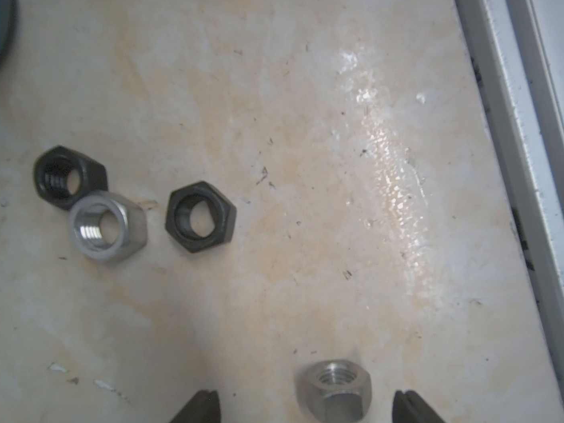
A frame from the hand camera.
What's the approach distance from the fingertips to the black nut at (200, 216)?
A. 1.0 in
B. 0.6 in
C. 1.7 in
C.

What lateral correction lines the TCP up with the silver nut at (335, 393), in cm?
1.3 cm to the right.

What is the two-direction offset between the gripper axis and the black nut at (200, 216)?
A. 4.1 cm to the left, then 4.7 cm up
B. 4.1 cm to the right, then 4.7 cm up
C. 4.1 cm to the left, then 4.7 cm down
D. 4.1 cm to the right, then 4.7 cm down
A.

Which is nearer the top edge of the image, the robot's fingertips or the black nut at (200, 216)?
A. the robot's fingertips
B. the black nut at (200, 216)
B.

